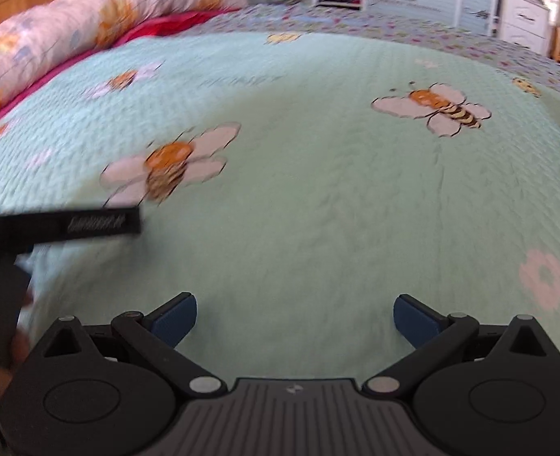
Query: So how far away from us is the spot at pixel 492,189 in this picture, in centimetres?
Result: 20.6
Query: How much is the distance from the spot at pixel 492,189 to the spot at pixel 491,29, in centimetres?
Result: 226.3
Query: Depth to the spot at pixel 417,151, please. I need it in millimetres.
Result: 246
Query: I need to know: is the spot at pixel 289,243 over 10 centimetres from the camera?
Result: Yes.
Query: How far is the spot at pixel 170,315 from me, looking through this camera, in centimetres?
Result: 10.4
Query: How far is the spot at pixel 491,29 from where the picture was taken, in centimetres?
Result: 141.8
